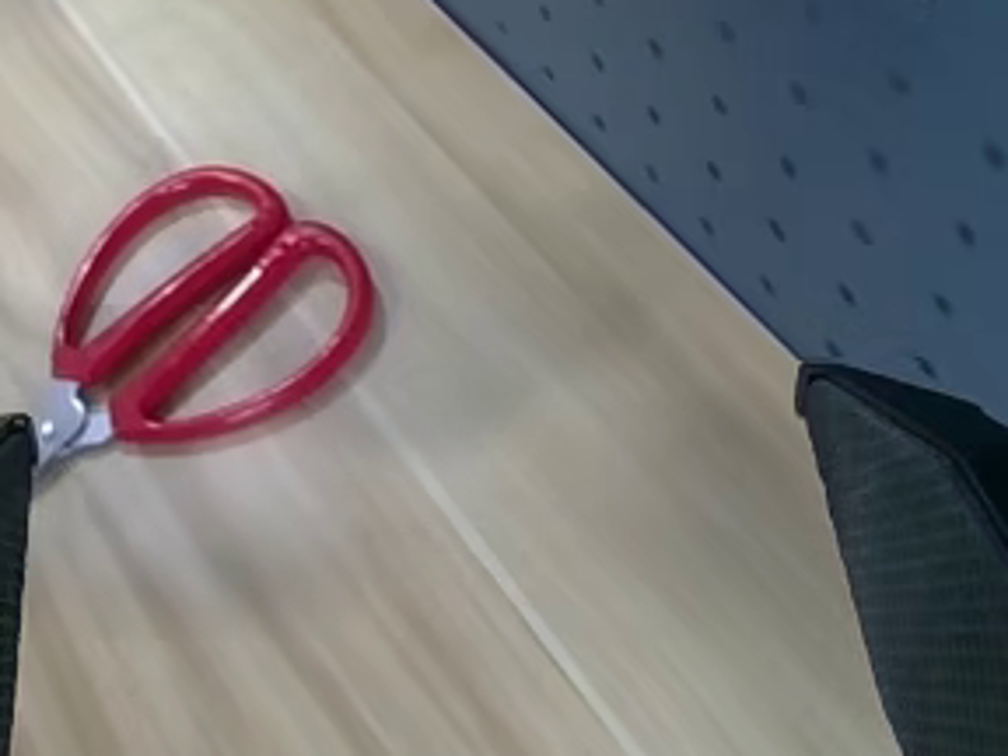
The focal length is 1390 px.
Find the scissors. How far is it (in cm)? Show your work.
Location: (166, 341)
Opposite edges: (55, 336), (366, 267)
Span in pixels = √((366 - 55)² + (336 - 267)²) = 319 px
Real span ≈ 9.3 cm
Distance from the camera = focal length × real span / span in pixels = 1390 × 9.3 / 319 = 40.5 cm
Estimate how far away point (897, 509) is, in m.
0.110
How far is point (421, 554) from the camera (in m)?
0.353
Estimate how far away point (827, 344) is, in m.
0.342
